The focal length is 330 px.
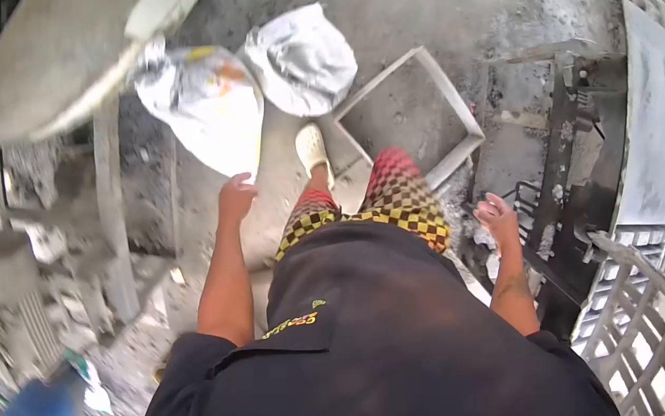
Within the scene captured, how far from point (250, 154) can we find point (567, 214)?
115.8 centimetres

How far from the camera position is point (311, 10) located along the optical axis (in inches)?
41.55

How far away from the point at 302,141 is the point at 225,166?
1.036ft

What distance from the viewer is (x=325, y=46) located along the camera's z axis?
993mm

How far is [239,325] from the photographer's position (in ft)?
1.354

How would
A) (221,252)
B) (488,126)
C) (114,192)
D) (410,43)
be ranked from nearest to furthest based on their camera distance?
1. (221,252)
2. (114,192)
3. (410,43)
4. (488,126)

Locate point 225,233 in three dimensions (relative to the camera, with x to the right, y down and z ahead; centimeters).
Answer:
(-19.1, 4.5, 56.0)

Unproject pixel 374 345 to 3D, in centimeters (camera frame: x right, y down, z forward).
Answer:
(3.0, 9.8, 21.5)

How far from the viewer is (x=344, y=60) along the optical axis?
1038mm

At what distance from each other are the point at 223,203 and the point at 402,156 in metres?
0.434

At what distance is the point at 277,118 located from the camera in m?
1.185

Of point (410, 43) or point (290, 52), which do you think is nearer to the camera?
point (290, 52)

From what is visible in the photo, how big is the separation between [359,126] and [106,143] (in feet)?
3.064

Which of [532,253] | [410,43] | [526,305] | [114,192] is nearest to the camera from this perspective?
[526,305]

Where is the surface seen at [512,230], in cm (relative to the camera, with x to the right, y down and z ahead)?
(35.1, 4.4, 56.3)

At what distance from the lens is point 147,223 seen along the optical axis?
1363 millimetres

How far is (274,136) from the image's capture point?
1223 mm

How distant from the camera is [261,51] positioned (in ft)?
2.851

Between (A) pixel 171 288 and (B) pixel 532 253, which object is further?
(A) pixel 171 288

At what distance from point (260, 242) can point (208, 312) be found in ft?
3.128

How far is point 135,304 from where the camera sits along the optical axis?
959 millimetres

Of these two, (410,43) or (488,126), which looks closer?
(410,43)

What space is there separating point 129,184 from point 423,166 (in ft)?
4.384
